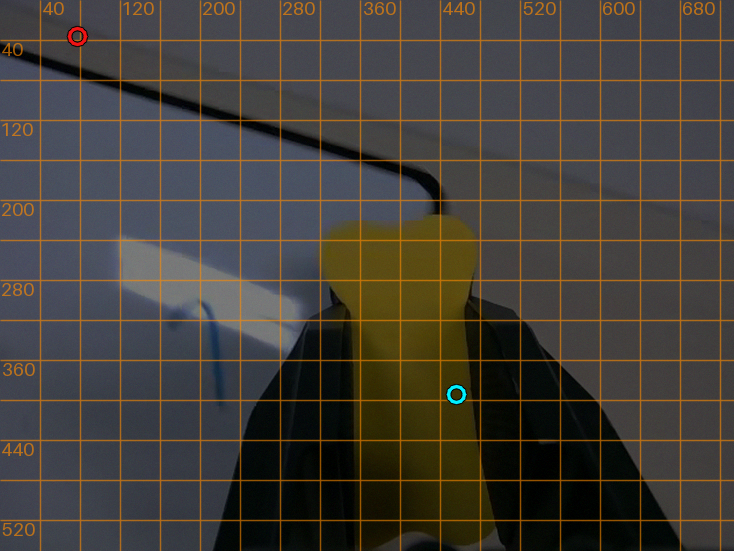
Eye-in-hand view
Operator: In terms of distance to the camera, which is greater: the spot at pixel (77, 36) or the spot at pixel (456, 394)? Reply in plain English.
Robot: That would be the spot at pixel (77, 36).
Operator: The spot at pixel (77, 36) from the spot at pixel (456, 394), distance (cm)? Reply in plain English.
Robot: Around 20.6 cm, point to point.
